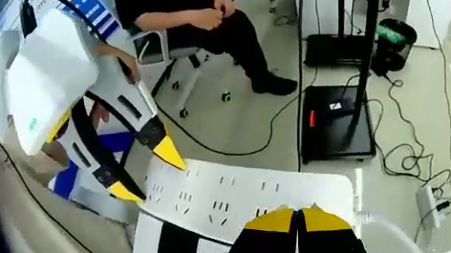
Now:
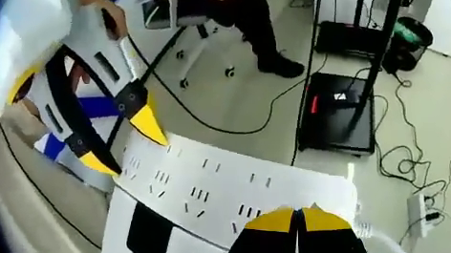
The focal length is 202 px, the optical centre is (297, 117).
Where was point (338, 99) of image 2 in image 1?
[334, 109]
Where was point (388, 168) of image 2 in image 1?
[392, 167]
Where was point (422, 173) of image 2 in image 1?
[426, 166]
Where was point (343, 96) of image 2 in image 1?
[338, 105]
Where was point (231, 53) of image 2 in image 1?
[225, 79]
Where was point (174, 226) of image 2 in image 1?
[200, 237]
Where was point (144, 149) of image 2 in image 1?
[164, 175]
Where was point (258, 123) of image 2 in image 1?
[261, 143]
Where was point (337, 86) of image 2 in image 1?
[331, 96]
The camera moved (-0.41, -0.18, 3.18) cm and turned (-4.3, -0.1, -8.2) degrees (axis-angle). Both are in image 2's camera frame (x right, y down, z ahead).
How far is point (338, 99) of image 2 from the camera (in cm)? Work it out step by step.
In image 1: (334, 109)
Lens distortion: small
Corrected for the turn = (334, 109) rotated by (4.3, 0.1, 8.2) degrees = (336, 99)
Parallax in x = 336 - 338 = -2 px, too small to triangulate
Estimated depth ≈ 100.3 cm
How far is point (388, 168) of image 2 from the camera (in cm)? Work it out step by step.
In image 1: (392, 167)
Lens distortion: too large to triangulate
Estimated depth ≈ 86.9 cm
